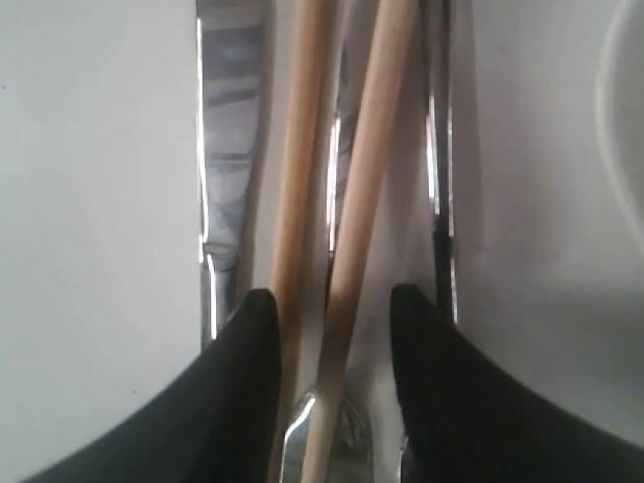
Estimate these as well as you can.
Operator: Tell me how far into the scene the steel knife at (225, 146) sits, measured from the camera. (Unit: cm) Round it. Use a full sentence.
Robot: Along the camera's viewing axis, the steel knife at (225, 146) is 13 cm out.
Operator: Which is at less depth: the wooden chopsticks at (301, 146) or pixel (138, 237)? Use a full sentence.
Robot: The wooden chopsticks at (301, 146) and pixel (138, 237) differ in depth, and the closer of them is the wooden chopsticks at (301, 146).
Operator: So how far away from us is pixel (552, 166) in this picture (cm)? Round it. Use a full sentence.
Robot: The camera is separated from pixel (552, 166) by 11 cm.
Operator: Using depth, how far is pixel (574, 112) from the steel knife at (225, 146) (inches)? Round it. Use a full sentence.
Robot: The distance from pixel (574, 112) to the steel knife at (225, 146) is 3 in.
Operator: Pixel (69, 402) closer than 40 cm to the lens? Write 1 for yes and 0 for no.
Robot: 1
